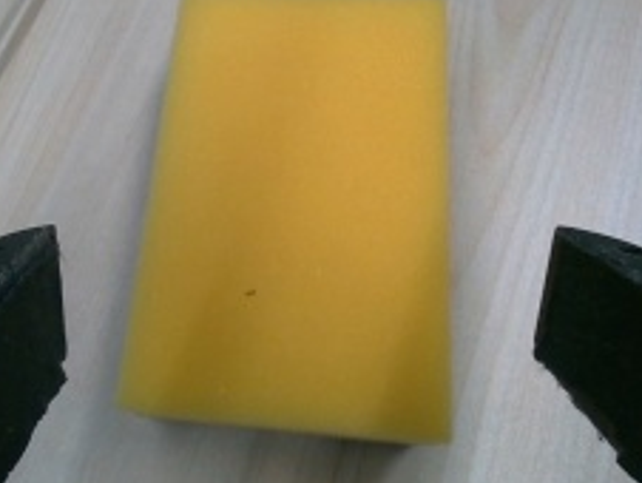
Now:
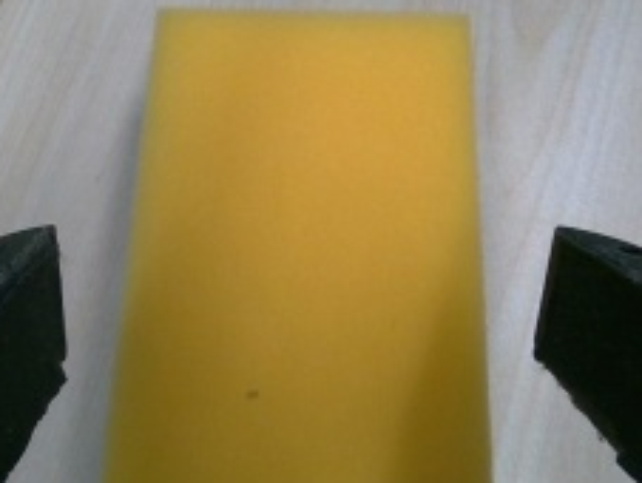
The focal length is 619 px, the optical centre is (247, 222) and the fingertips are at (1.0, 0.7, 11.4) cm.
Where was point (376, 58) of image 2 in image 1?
[364, 27]
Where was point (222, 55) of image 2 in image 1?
[235, 25]
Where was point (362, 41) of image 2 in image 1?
[352, 13]
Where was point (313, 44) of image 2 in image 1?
[312, 16]
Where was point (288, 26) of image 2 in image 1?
[291, 3]
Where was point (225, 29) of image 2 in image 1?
[238, 4]
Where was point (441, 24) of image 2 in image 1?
[421, 0]
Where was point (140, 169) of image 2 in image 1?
[161, 132]
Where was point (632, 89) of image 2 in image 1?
[600, 66]
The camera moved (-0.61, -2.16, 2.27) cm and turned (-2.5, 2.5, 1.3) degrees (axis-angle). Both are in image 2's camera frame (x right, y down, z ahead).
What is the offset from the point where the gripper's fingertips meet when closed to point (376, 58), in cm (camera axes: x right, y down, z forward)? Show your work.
In image 1: (364, 27)
Lens distortion: small
Without the rotation = (364, 27) rotated by (2.5, -2.5, -1.3) degrees = (333, -4)
Parallax in y = -4 - 58 = -62 px
Pixels from centre = -4 - 222 = -226 px
Depth = (focal length · move down - pixels from centre · move ahead) / parallax = (619 · (-2.16) - (-226) · 2.27) / (-62) = (-1337.04 - (-513.02)) / (-62) = -824.02 / (-62) = 13.3 cm
Right of the camera = (x - centre x) · depth / focal length = (376 - 247) · 13.3 / 619 = 2.8 cm
Down from the camera = (y - centre y) · depth / focal length = (58 - 222) · 13.3 / 619 = -3.5 cm
From the fingertips = (right, down, depth) - fingertips = (2.8, -3.5, 13.3) - (1.0, 0.7, 11.4) = (1.8, -4.2, 1.9) cm
Would the fingertips close on that exact spot? no
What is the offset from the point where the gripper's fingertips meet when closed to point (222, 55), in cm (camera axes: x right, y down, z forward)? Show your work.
In image 1: (235, 25)
Lens distortion: small
Without the rotation = (235, 25) rotated by (2.5, -2.5, -1.3) degrees = (203, -5)
Parallax in y = -5 - 55 = -60 px
Pixels from centre = -5 - 222 = -227 px
Depth = (focal length · move down - pixels from centre · move ahead) / parallax = (619 · (-2.16) - (-227) · 2.27) / (-60) = (-1337.04 - (-515.29)) / (-60) = -821.75 / (-60) = 13.7 cm
Right of the camera = (x - centre x) · depth / focal length = (222 - 247) · 13.7 / 619 = -0.6 cm
Down from the camera = (y - centre y) · depth / focal length = (55 - 222) · 13.7 / 619 = -3.7 cm
From the fingertips = (right, down, depth) - fingertips = (-0.6, -3.7, 13.7) - (1.0, 0.7, 11.4) = (-1.6, -4.4, 2.3) cm
Would the fingertips close on that exact spot? no
